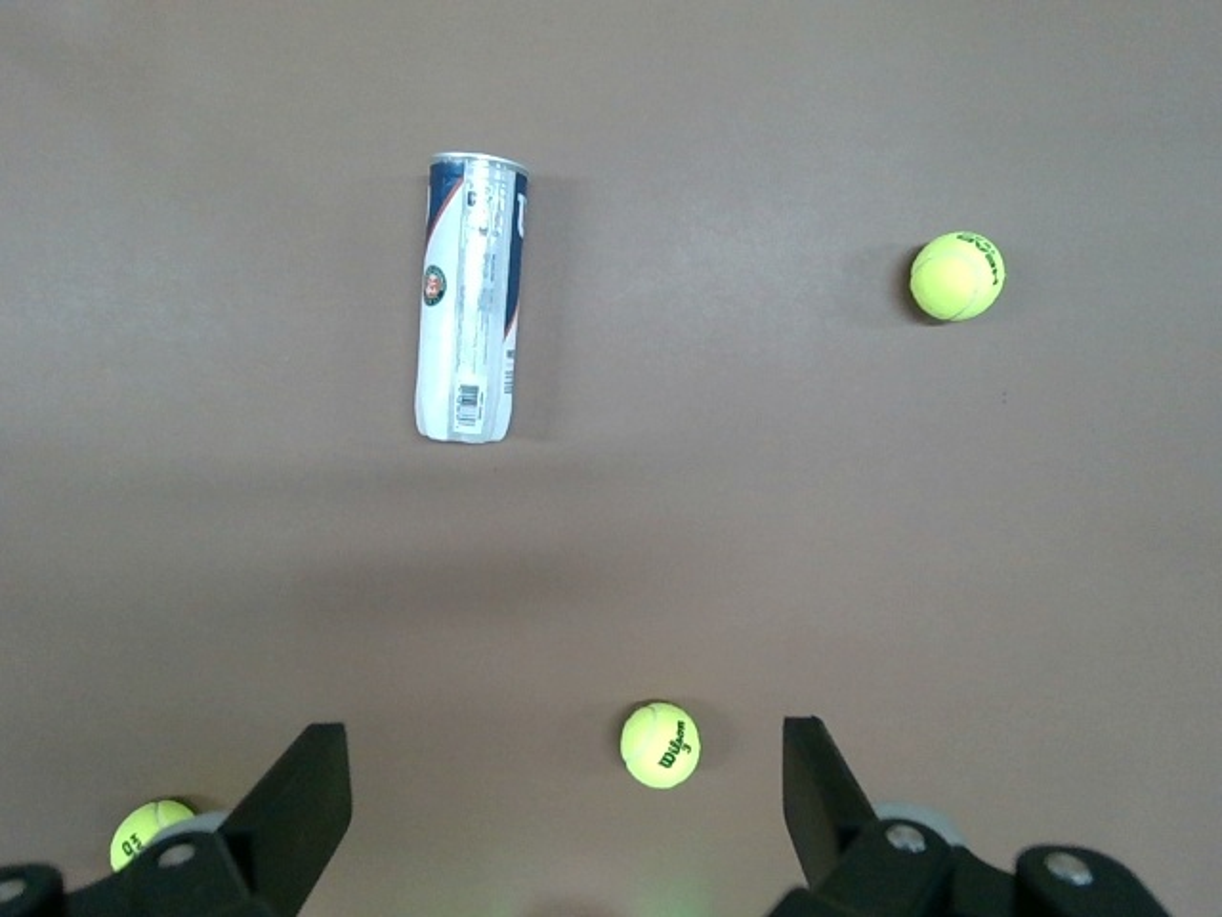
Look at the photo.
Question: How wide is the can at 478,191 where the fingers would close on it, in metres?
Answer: About 0.074m

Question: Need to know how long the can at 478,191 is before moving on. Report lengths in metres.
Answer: About 0.211m

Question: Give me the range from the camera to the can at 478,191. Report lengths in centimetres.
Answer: About 54.4cm

